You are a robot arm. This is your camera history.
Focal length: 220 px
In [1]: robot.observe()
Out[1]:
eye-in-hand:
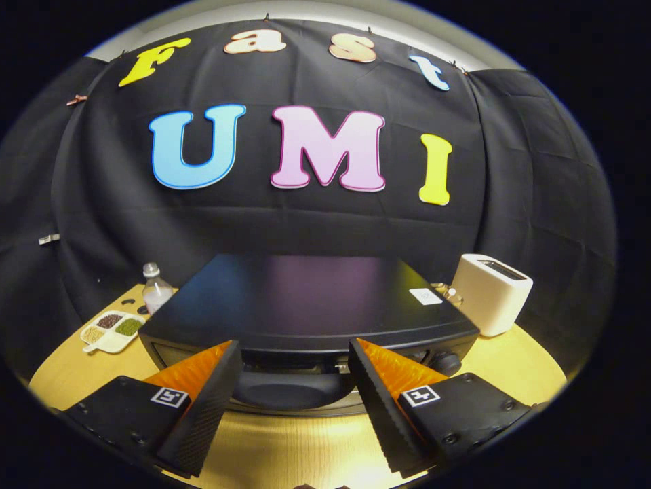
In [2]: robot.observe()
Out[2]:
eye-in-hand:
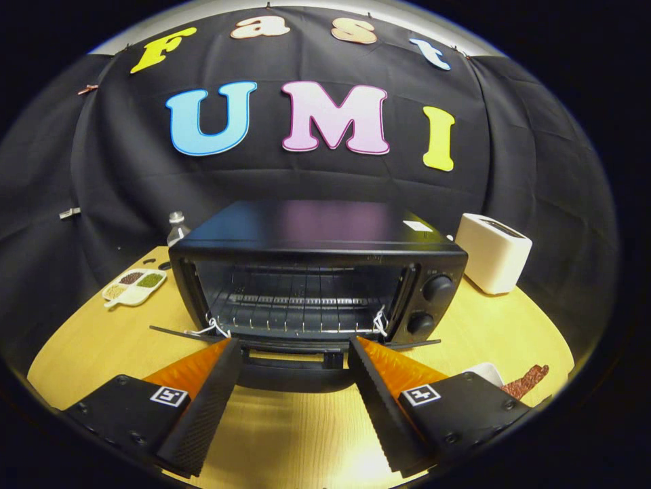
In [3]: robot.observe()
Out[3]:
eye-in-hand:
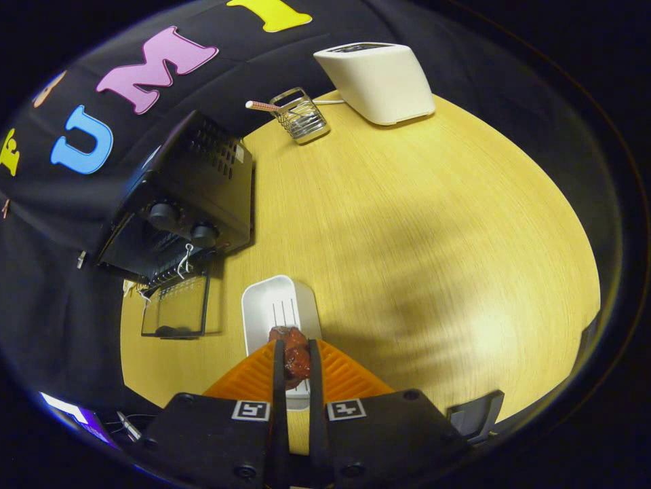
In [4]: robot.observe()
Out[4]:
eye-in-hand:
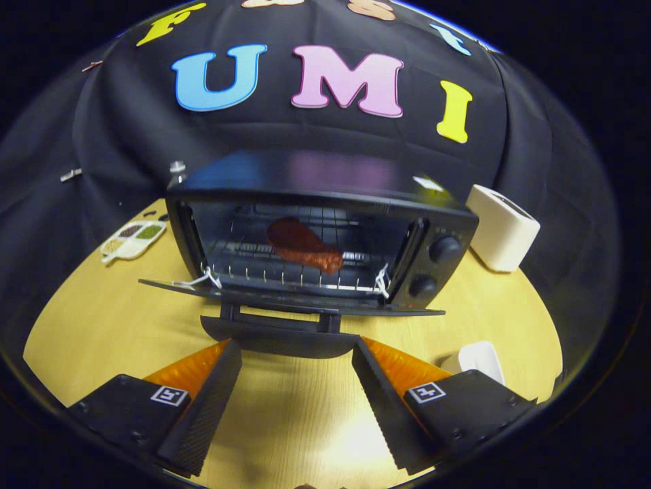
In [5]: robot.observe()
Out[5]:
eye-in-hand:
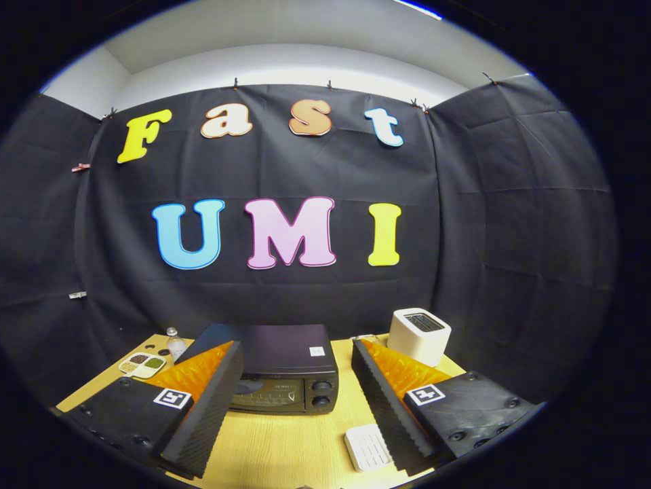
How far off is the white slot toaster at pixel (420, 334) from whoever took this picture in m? 0.498
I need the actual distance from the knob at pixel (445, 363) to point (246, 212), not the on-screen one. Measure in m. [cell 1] 0.610
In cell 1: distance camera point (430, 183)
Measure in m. 0.719
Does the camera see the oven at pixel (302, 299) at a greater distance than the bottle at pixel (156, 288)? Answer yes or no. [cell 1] No.
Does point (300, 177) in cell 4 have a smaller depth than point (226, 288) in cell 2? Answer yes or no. Yes.
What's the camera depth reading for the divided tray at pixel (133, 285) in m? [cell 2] 0.366
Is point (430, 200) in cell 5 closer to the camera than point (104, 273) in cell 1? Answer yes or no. No.
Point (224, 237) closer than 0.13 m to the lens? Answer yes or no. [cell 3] No.
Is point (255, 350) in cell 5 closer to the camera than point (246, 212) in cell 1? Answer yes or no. Yes.
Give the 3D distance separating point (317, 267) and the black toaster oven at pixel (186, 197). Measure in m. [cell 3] 0.177
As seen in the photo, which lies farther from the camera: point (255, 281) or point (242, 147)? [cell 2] point (242, 147)
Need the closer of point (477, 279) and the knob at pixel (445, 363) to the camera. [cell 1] knob at pixel (445, 363)
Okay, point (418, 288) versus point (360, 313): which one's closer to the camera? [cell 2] point (418, 288)
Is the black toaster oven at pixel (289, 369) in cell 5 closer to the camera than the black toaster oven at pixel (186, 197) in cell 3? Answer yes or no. No.
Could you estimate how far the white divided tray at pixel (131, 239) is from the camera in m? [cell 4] 0.366
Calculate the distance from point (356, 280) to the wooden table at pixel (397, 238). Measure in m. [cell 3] 0.066
